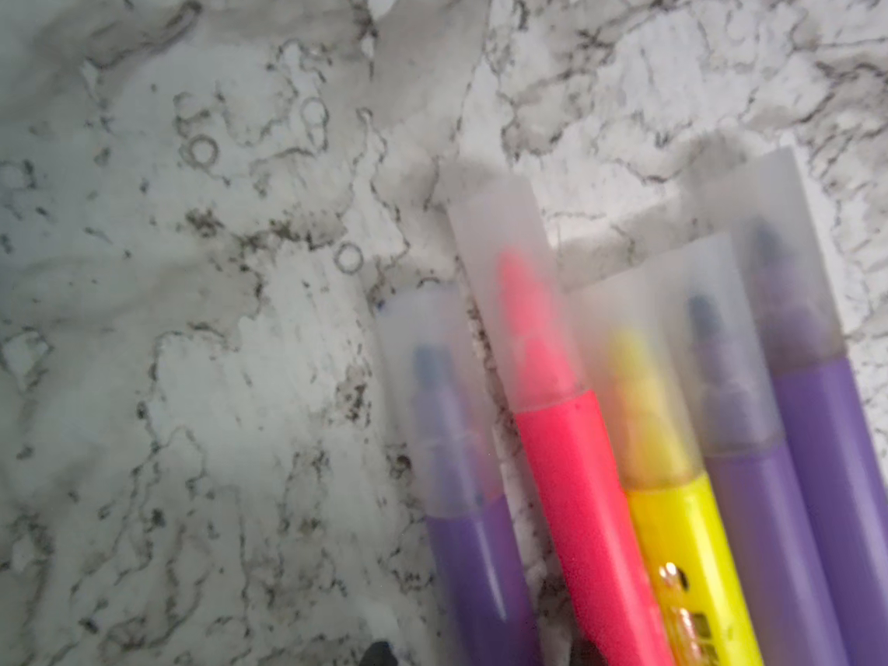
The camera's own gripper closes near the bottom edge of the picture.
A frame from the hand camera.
Calculate the tool-frame translation, excluding approach, that aligns the gripper with the red pen near (533, 298). In centimetres, please. -> Right: 1.0 cm and up: 5.7 cm.
For alignment with the yellow pen near (673, 508), what lateral step should the arm take? In centimetres, please. -> Right: 3.4 cm.
How far away is the purple pen near (435, 375) from the hand's fingertips? In centimetres, please. -> Approx. 5.0 cm.
How far forward of the tool tip is the yellow pen near (673, 508), along the tool axis? In centimetres, please. -> Approx. 0.8 cm.
